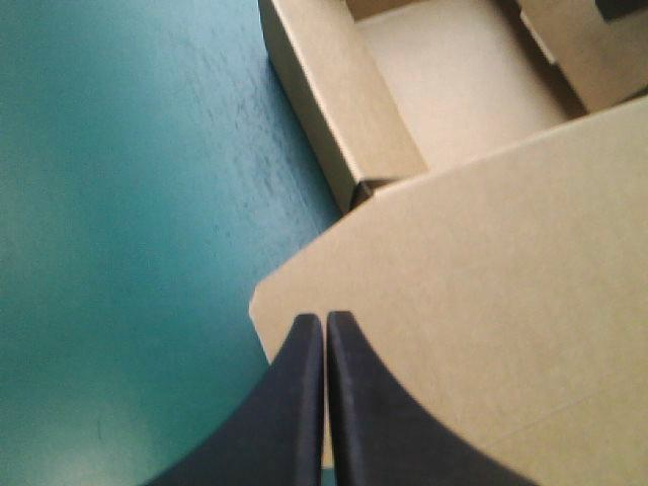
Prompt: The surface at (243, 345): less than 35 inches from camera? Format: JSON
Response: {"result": true}

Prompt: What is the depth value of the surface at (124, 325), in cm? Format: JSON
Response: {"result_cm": 37.8}

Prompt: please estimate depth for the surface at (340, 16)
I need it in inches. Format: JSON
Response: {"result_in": 16.0}

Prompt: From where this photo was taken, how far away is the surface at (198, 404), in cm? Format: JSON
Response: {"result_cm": 36.3}

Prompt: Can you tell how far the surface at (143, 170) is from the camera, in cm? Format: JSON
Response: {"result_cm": 41.9}

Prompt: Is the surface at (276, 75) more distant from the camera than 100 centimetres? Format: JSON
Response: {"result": false}

